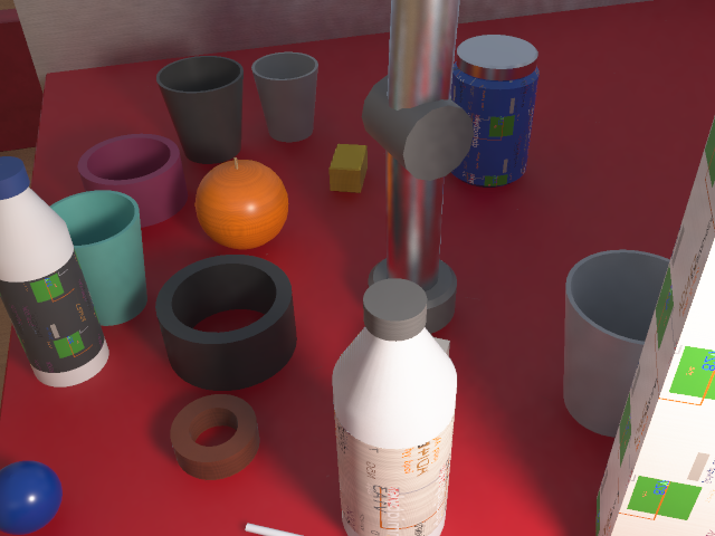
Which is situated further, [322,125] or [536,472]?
[322,125]

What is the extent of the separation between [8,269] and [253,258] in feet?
0.571

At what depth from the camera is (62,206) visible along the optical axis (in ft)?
1.906

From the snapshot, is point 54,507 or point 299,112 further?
point 299,112

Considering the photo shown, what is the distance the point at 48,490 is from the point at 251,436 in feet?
0.402

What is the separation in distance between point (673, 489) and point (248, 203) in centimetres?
39.3

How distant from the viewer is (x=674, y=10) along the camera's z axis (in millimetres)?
1088

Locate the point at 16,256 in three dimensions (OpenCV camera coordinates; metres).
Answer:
(-0.214, -0.007, 0.474)

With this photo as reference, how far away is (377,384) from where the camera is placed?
1.169 feet

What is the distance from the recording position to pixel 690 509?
36.3 centimetres

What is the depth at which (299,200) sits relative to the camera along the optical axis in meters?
0.728

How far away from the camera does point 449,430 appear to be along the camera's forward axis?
0.387m

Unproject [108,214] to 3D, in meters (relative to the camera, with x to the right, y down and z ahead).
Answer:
(-0.198, -0.042, 0.599)

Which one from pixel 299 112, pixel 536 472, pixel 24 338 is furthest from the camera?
pixel 299 112

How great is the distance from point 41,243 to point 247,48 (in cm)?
60.3

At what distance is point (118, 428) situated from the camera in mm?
518

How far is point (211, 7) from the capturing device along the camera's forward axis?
37.98 inches
